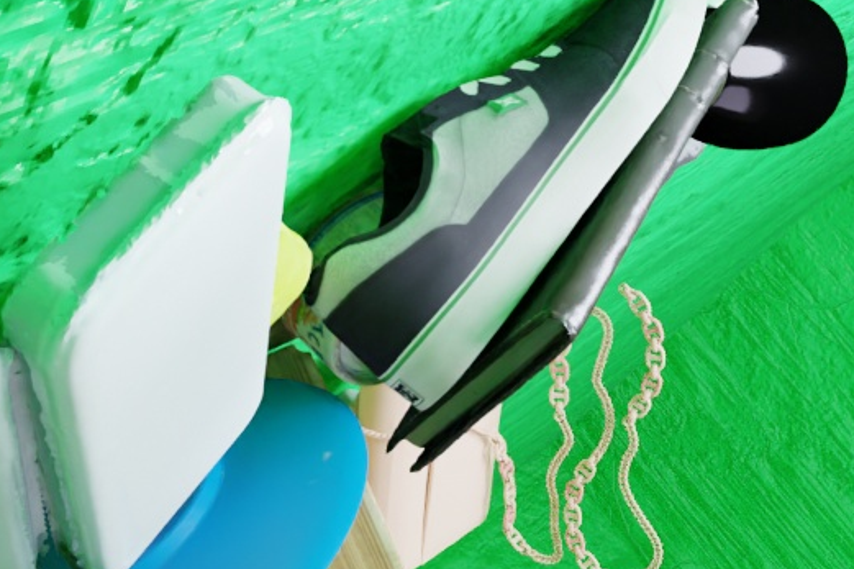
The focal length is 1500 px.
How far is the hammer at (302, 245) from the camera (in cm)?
79.8
